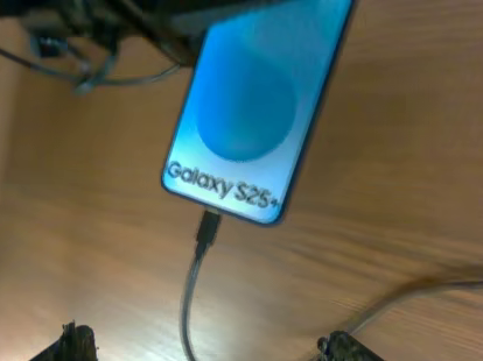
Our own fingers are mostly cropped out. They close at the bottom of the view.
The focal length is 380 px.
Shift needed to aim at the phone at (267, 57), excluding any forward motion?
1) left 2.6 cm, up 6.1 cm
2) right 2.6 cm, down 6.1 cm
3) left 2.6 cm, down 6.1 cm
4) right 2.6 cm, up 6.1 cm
4
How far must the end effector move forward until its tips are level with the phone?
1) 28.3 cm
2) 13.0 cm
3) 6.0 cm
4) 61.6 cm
2
